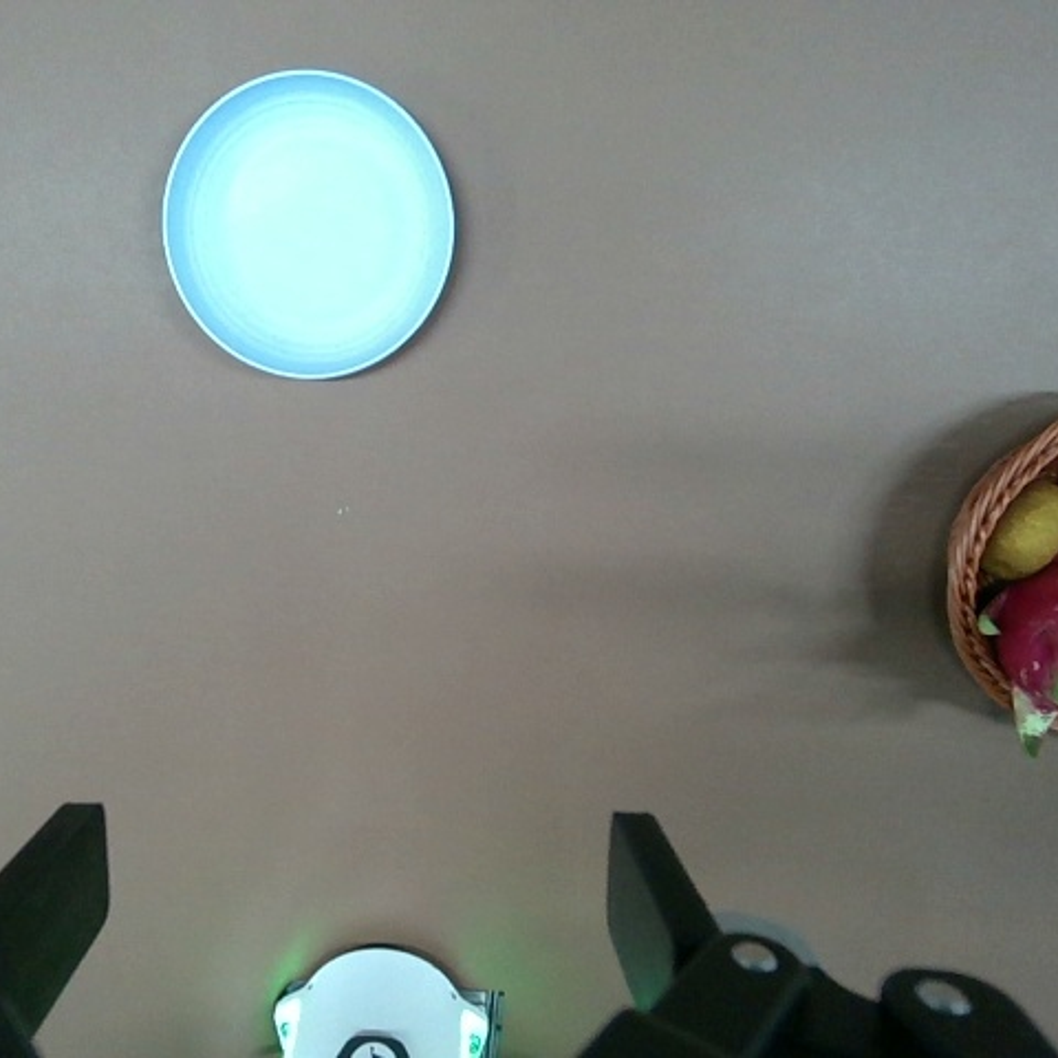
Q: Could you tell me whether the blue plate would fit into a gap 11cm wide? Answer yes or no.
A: No
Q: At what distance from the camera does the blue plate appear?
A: 59.1cm
